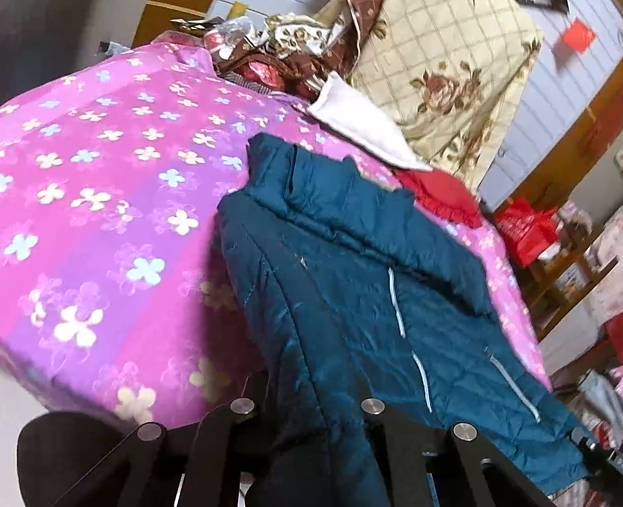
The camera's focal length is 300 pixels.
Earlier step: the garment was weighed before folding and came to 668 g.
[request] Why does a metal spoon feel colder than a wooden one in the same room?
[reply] Metal conducts heat away from your hand faster than wood does.
[request] How much more distant than the point at x=160, y=402 is the pink flowered bed cover at x=78, y=212, in m?
[reply] about 0.068 m
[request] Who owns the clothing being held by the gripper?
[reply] The photo can't tell us that.
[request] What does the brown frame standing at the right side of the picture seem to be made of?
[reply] Wood
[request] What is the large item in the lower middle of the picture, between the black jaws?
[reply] A teal padded jacket
[request] What depth does the camera see the red cloth at x=440, y=192 at, in m?
[reply] about 0.879 m
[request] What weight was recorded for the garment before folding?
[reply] The garment was recorded as weighing 668 g.
[request] I'd like the distance from the camera to the white pillow at x=357, y=119. Report lengths in m.
[reply] about 0.879 m
